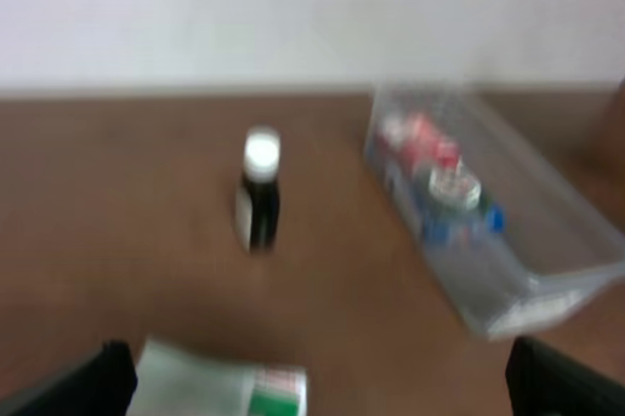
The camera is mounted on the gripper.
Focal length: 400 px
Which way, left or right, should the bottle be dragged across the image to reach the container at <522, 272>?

right

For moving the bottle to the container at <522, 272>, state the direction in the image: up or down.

down

